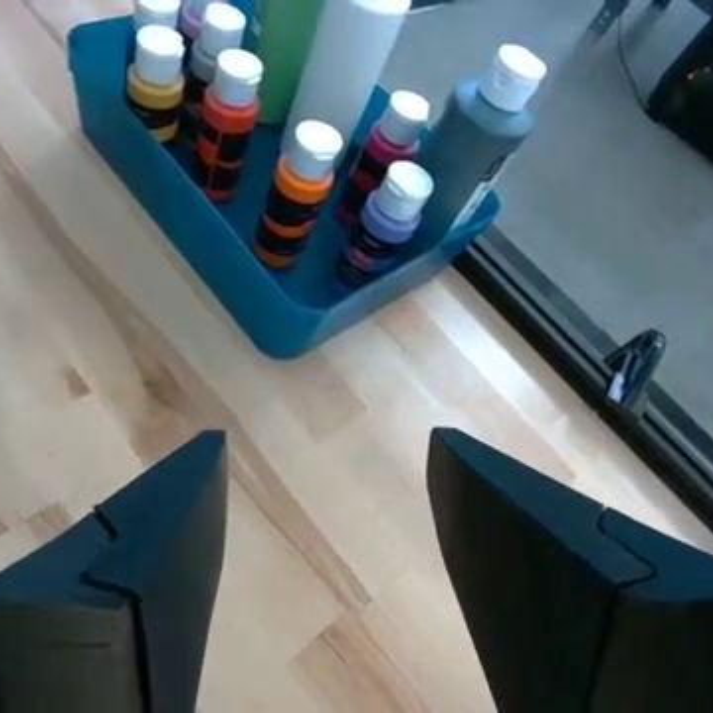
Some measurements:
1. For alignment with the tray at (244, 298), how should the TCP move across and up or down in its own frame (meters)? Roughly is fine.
To line the gripper up with the tray at (244, 298) in its own frame, it should move 0.03 m left and 0.05 m down.
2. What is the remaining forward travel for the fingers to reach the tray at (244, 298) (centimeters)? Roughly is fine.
Estimated 27 cm.
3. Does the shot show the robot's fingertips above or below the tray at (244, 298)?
The robot's fingertips appear below the tray at (244, 298) in the shot.
